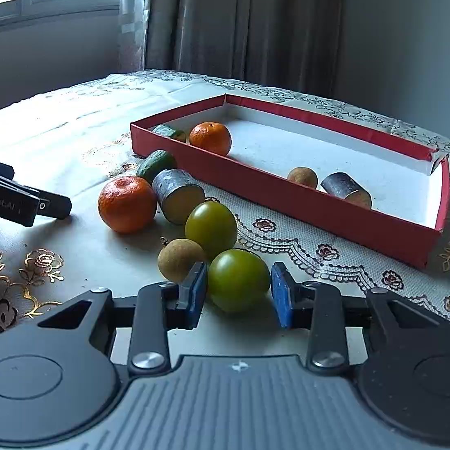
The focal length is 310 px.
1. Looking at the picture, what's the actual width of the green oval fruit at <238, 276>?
30 millimetres
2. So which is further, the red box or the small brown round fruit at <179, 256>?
the red box
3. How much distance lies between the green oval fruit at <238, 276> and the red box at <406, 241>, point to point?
136 millimetres
